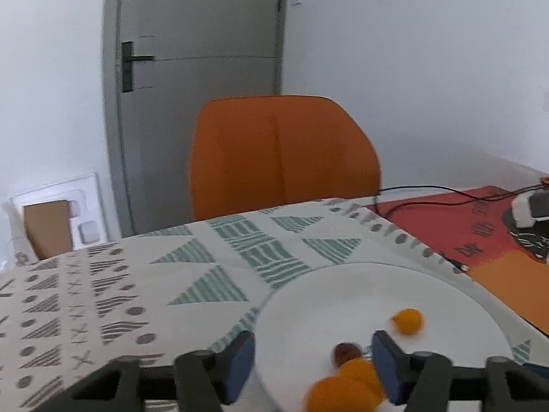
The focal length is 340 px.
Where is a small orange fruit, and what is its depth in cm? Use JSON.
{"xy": [408, 322], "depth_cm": 29.1}
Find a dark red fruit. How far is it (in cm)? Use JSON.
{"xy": [348, 352], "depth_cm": 25.1}
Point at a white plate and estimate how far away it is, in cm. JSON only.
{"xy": [364, 290], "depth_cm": 32.3}
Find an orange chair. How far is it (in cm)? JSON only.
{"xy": [282, 156], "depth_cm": 78.5}
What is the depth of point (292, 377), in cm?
23.2
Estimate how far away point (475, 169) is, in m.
0.86
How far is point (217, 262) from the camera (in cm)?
38.3
